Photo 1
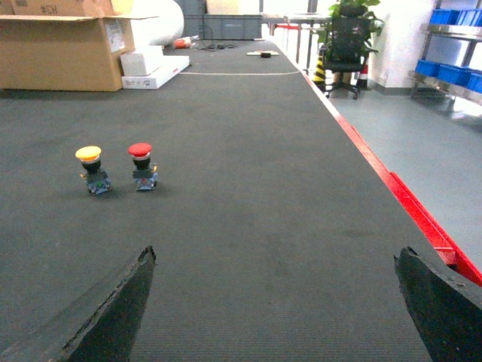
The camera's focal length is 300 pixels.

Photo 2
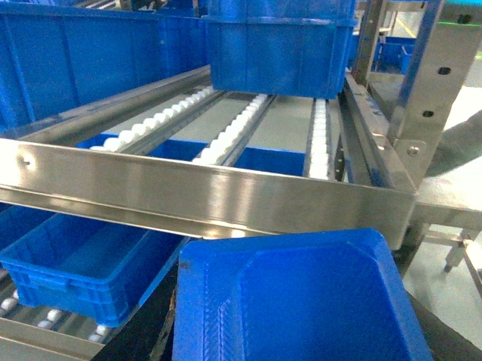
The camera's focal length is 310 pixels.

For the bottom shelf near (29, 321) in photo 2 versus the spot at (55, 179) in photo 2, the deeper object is the bottom shelf near (29, 321) in photo 2.
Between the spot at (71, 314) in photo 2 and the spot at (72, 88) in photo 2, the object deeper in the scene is the spot at (71, 314) in photo 2.
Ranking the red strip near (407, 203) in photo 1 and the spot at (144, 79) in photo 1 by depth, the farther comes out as the spot at (144, 79) in photo 1.
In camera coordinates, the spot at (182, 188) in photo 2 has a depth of 34.0cm.
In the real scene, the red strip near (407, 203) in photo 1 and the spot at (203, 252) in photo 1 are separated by 35.8cm, point to point.
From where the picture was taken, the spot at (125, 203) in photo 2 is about 37.5cm away.
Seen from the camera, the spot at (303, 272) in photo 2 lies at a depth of 6.3cm.
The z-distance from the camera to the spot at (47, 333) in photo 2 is 74.7cm.
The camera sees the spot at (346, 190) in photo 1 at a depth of 55.0cm.
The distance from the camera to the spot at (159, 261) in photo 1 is 39.3cm.
